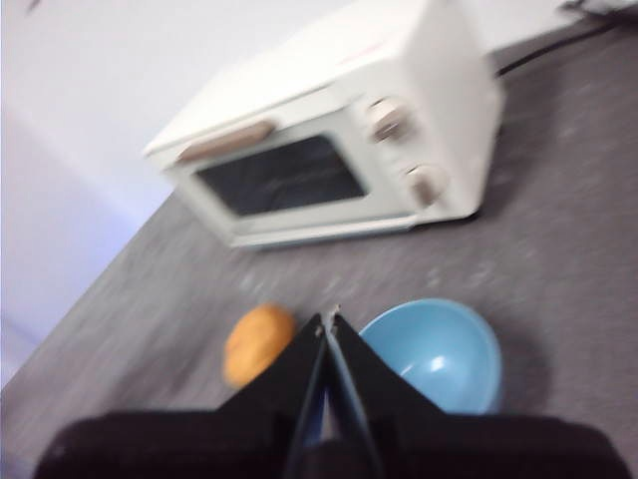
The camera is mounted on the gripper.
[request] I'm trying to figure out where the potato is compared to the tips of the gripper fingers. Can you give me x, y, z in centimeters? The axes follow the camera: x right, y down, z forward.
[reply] (-6.7, 7.7, 30.2)
